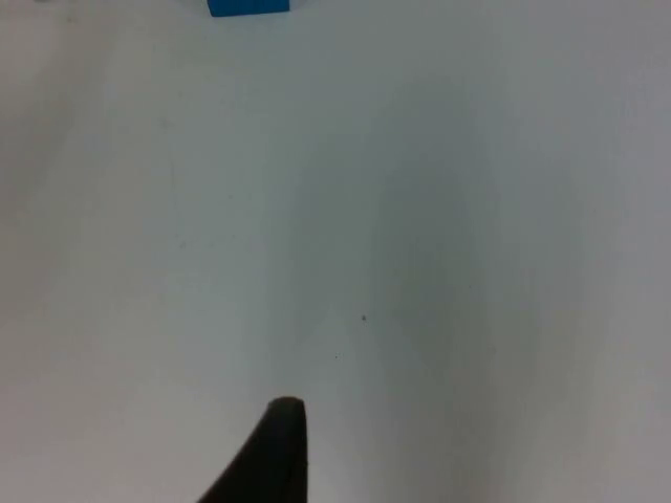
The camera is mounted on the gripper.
Query: How much distance separates the camera from the spot at <361, 266>? Reply in plain English.
Result: 36.3 centimetres from the camera.
Query: What distance is the spot at <601, 279> from the camera at? Reply in plain English.
Result: About 36.1 centimetres from the camera.
Query: i need the depth for the spot at <526, 266>
Reply in plain English.
Result: About 36.3 centimetres from the camera.
Query: Distance, the spot at <265, 16> to the spot at <433, 16>? Reply in plain English.
Result: Somewhere around 10.7 centimetres.
